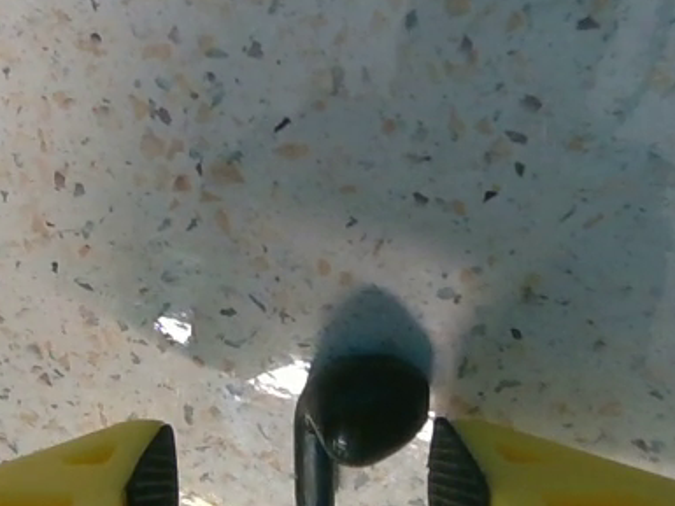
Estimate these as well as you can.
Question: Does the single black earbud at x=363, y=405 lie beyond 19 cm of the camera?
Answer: Nope

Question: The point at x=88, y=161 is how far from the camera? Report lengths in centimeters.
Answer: ~9 cm

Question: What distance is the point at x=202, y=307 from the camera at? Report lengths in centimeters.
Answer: ~10 cm

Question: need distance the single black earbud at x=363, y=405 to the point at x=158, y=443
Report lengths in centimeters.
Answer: ~3 cm

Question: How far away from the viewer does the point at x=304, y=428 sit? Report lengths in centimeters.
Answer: ~10 cm

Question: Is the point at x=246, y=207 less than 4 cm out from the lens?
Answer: Nope

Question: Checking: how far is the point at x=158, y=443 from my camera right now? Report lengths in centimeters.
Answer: ~8 cm

